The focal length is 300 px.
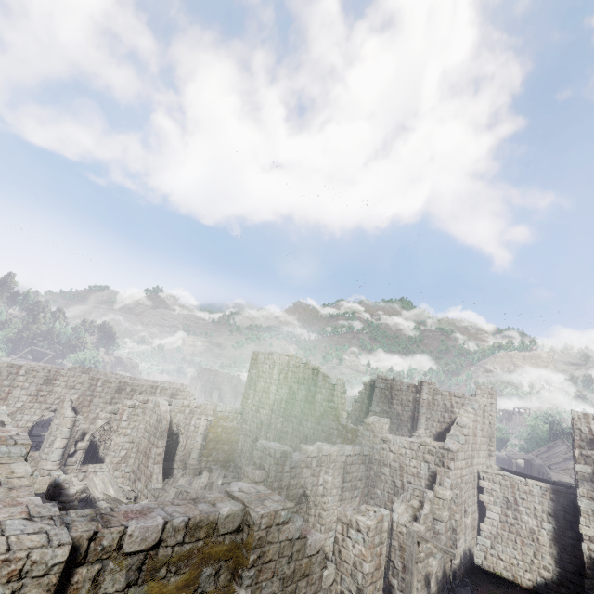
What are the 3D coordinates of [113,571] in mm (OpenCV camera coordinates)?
(-2893, 4329, 4688)

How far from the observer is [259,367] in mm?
31375

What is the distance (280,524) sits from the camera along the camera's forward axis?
22.4 feet

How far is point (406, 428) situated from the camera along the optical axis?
93.8 ft

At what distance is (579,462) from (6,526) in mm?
24885

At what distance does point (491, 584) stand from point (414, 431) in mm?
11269

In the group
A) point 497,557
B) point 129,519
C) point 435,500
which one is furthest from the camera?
point 497,557

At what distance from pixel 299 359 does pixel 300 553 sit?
2037 cm

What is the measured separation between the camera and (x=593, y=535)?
1580 centimetres

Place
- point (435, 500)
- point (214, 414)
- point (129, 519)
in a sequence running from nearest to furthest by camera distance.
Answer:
point (129, 519)
point (435, 500)
point (214, 414)

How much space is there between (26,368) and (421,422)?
31.9m

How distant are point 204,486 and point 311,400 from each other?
10.1 m

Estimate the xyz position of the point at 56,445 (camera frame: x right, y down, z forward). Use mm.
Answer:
(-15154, 9373, 18688)

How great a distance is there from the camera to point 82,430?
23219 mm

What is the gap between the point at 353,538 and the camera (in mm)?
9945

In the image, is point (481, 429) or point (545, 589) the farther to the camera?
point (481, 429)

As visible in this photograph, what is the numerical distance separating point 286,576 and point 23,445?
288 inches

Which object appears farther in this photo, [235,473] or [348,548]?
[235,473]

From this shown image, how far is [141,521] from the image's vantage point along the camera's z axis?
16.7 feet

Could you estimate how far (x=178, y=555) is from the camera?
5414mm

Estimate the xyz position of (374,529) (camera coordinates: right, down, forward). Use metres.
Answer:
(2.57, 7.71, 9.85)

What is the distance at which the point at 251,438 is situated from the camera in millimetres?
28703

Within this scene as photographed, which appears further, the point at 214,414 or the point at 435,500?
the point at 214,414
